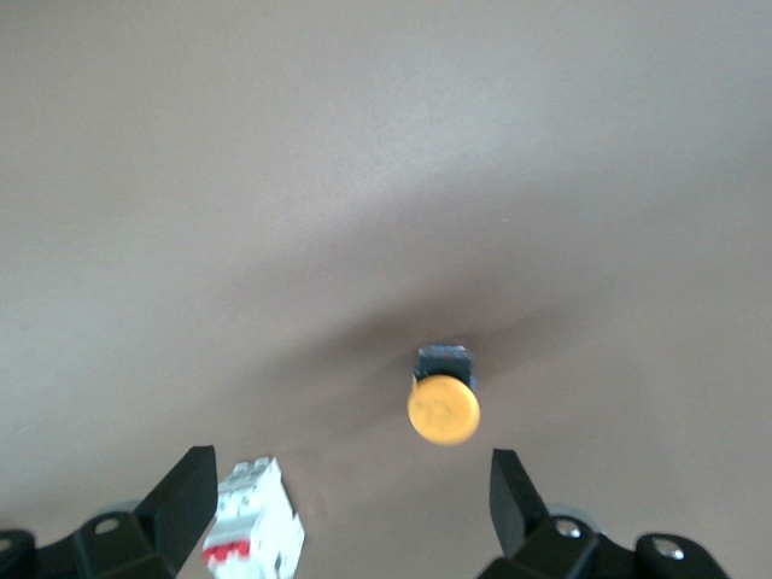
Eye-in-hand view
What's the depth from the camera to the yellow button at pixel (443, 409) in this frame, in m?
0.259 m.
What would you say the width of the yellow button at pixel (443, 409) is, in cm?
3.7 cm.
